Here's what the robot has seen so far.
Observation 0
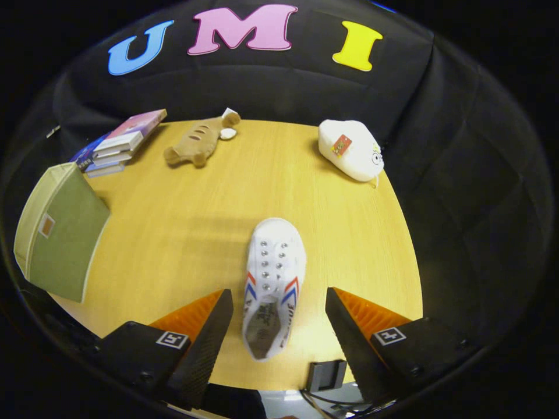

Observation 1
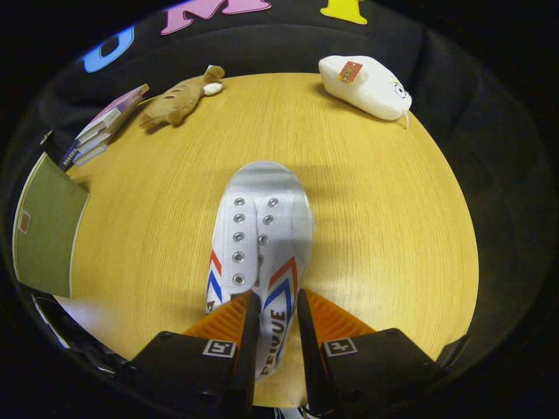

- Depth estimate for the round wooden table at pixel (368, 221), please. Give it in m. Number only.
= 0.193
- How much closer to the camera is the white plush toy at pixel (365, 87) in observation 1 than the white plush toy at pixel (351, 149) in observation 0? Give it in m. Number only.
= 0.153
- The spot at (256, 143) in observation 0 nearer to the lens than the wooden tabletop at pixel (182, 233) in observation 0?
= Nope
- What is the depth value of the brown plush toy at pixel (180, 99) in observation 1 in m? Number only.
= 0.291
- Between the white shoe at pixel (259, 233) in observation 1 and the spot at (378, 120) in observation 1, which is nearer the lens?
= white shoe at pixel (259, 233) in observation 1
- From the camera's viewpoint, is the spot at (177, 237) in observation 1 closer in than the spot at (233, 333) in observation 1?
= Nope
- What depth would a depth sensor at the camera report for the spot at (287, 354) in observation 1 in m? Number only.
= 0.127
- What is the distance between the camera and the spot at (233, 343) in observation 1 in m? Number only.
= 0.064
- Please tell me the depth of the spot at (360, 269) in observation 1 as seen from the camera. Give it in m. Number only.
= 0.167
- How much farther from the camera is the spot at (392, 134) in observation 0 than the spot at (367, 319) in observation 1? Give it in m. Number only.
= 0.582
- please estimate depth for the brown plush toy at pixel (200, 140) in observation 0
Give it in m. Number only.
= 0.415
